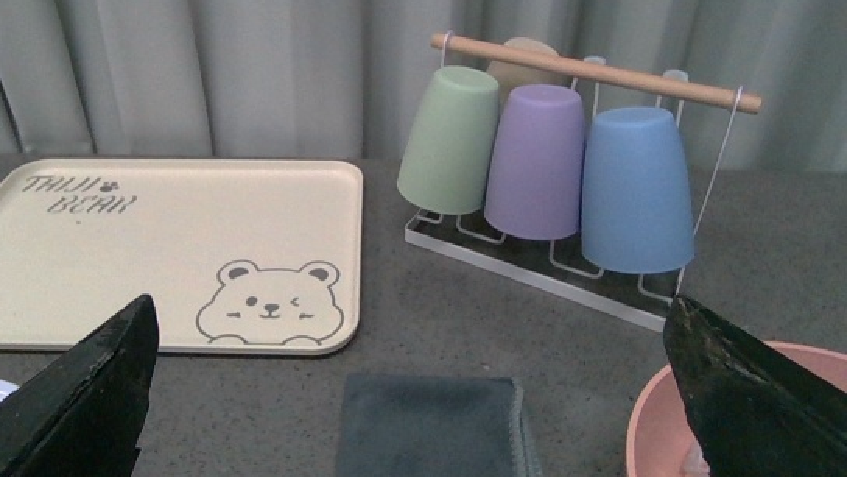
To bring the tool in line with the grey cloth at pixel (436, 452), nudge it right.
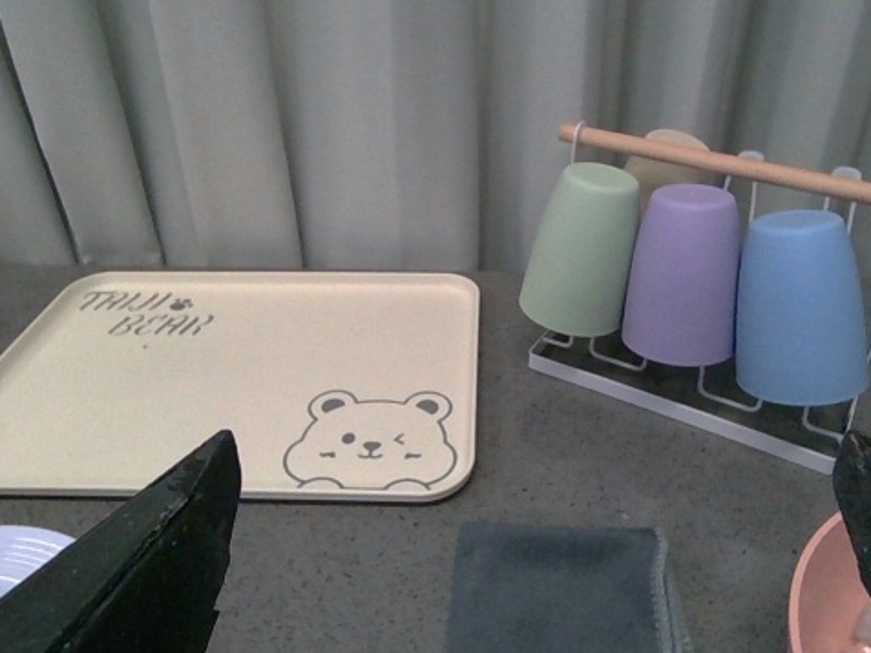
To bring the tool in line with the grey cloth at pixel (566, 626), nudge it right.
